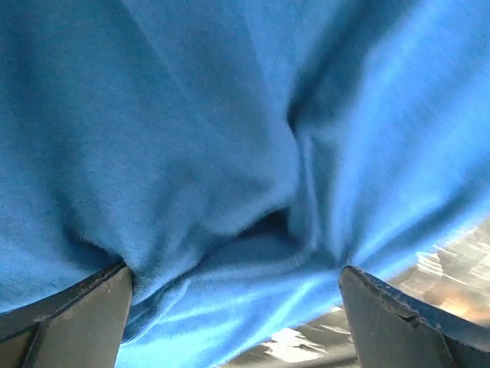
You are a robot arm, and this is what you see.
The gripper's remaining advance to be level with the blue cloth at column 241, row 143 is 1.2cm.
